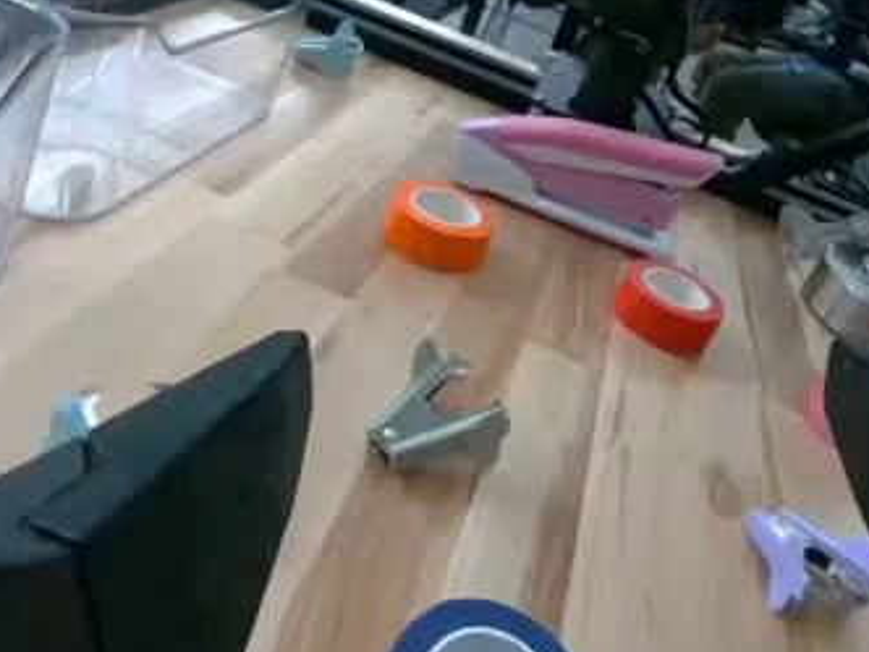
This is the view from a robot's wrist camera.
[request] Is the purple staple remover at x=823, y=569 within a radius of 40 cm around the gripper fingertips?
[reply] yes
